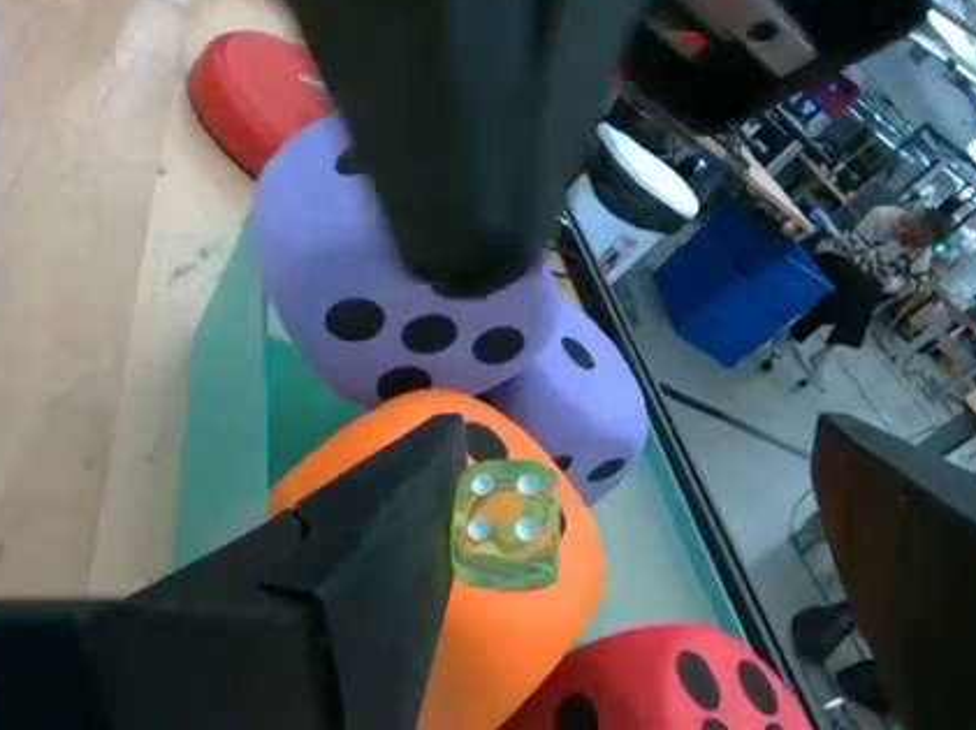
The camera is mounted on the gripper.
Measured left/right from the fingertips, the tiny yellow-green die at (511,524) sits 1.8 centimetres to the left.
